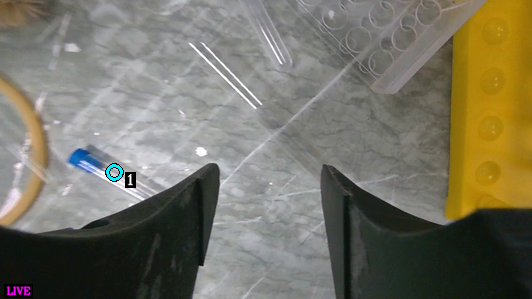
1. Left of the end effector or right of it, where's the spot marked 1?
left
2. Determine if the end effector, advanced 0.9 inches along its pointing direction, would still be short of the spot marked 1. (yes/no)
Yes.
